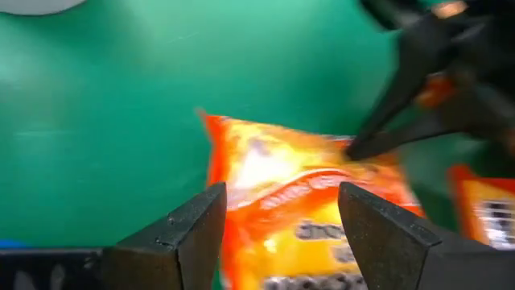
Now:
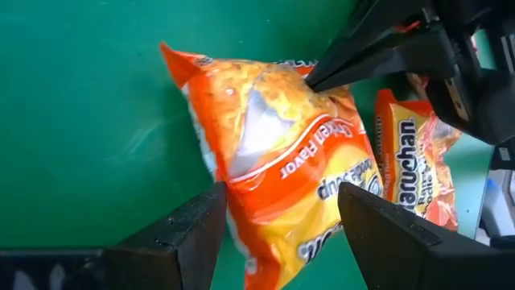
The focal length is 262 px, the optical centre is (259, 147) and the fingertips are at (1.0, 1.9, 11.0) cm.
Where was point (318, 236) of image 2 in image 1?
[287, 277]
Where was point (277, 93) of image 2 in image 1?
[280, 143]
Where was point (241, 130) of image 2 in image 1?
[240, 167]
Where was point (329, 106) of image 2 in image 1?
[359, 171]
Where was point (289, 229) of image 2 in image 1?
[260, 261]
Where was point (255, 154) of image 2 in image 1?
[245, 187]
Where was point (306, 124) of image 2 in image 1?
[302, 169]
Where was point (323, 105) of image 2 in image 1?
[345, 166]
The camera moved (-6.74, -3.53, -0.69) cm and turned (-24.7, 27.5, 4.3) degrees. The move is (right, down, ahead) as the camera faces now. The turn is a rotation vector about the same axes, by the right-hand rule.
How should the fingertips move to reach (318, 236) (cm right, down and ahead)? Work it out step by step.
Match in image 1: (287, 277)
Lens distortion: small
With the camera's turn undone = (287, 277) rotated by (24.7, -27.5, -4.3) degrees = (164, 159)
Parallax in x = 164 - 318 = -154 px
Pixels from centre = 164 - 259 = -95 px
Depth = (focal length · move right - pixels from centre · move ahead) / parallax = (262 · (-6.74) - (-95) · (-0.69)) / (-154) = (-1765.88 - 65.55) / (-154) = -1831.43 / (-154) = 11.9 cm
Right of the camera = (x - centre x) · depth / focal length = (318 - 259) · 11.9 / 262 = 2.7 cm
Down from the camera = (y - centre y) · depth / focal length = (236 - 147) · 11.9 / 262 = 4.0 cm
From the fingertips = (right, down, depth) - fingertips = (2.7, 4.0, 11.9) - (1.0, 1.9, 11.0) = (1.7, 2.1, 0.9) cm
Between the fingers? no
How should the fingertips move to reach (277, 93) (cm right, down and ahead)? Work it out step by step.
Match in image 1: (280, 143)
Lens distortion: small
With the camera's turn undone = (280, 143) rotated by (24.7, -27.5, -4.3) degrees = (135, 17)
Parallax in x = 135 - 277 = -142 px
Pixels from centre = 135 - 259 = -124 px
Depth = (focal length · move right - pixels from centre · move ahead) / parallax = (262 · (-6.74) - (-124) · (-0.69)) / (-142) = (-1765.88 - 85.56) / (-142) = -1851.44 / (-142) = 13.0 cm
Right of the camera = (x - centre x) · depth / focal length = (277 - 259) · 13.0 / 262 = 0.9 cm
Down from the camera = (y - centre y) · depth / focal length = (93 - 147) · 13.0 / 262 = -2.7 cm
From the fingertips = (right, down, depth) - fingertips = (0.9, -2.7, 13.0) - (1.0, 1.9, 11.0) = (-0.1, -4.6, 2.0) cm
Between the fingers? no
